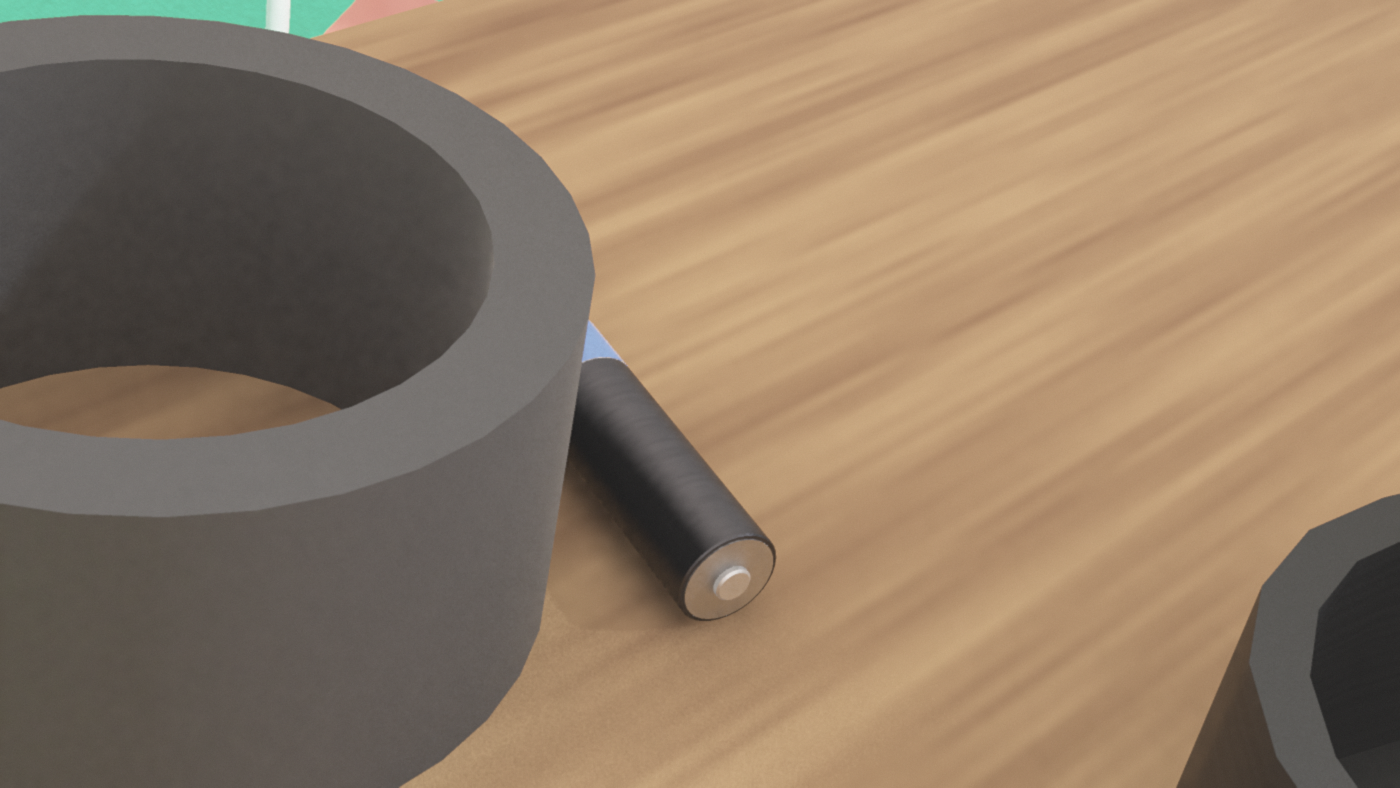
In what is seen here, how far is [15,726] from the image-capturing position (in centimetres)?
21.7

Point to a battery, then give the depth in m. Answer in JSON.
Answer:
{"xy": [663, 491], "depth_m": 0.272}

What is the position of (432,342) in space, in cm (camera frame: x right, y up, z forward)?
(-3.4, 0.7, 27.5)

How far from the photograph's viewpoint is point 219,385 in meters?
0.295

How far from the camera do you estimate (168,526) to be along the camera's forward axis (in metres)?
0.202

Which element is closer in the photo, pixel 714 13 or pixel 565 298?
pixel 565 298

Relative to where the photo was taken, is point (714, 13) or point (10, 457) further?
point (714, 13)

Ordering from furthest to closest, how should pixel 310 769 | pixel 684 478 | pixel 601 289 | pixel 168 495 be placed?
1. pixel 601 289
2. pixel 684 478
3. pixel 310 769
4. pixel 168 495

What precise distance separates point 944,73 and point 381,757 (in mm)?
213

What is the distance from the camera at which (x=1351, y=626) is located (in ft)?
0.806

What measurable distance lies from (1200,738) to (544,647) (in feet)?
0.262

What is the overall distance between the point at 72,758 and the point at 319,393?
3.40 inches

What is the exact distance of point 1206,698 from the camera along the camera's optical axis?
0.277 metres

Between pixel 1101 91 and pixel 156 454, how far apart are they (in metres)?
0.249

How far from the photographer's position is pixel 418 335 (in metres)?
0.278

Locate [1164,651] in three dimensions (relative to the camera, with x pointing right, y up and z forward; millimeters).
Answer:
(61, -34, 283)

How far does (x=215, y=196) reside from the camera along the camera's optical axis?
281mm

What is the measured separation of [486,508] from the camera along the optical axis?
227mm
